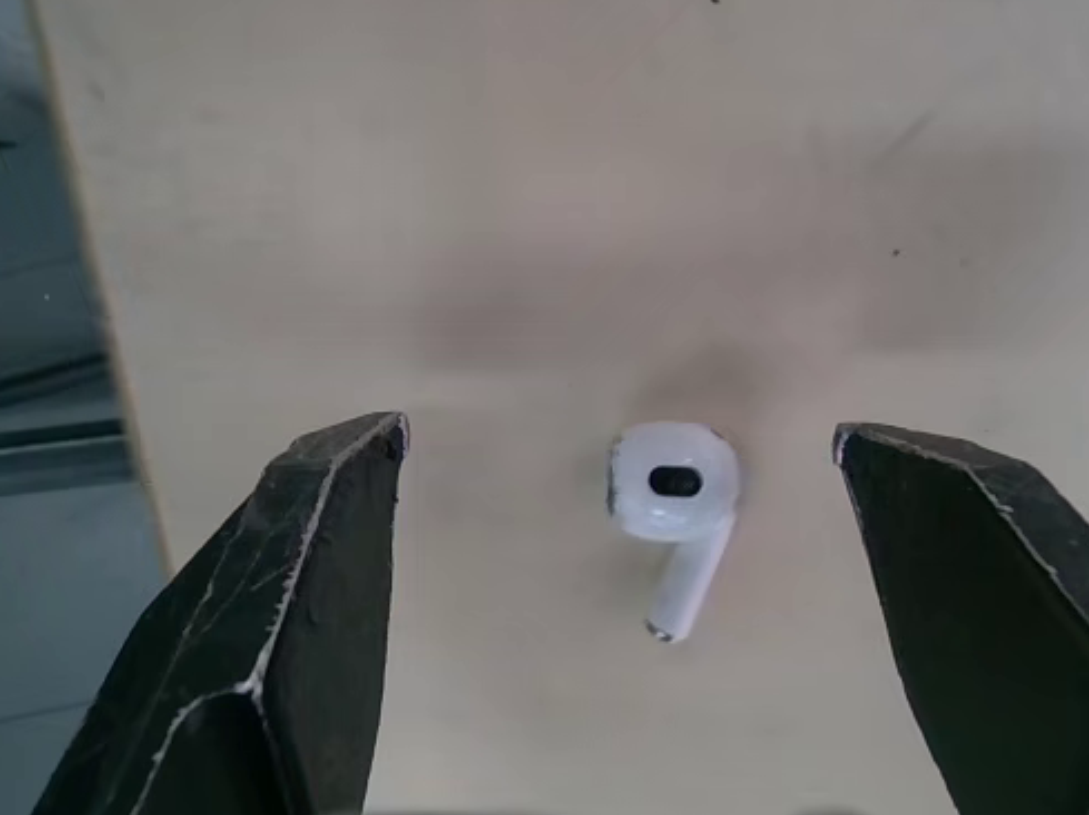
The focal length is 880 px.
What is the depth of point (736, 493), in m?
0.108
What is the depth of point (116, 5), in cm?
9.6
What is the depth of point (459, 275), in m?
0.103
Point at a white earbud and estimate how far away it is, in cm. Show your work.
Pixel: (673, 475)
Edges: (673, 424), (673, 640)
Size in pixels = 640 - 424 = 216 px
Physical size ≈ 2.8 cm
Distance = focal length · physical size / size in pixels = 880 · 2.8 / 216 = 11.4 cm
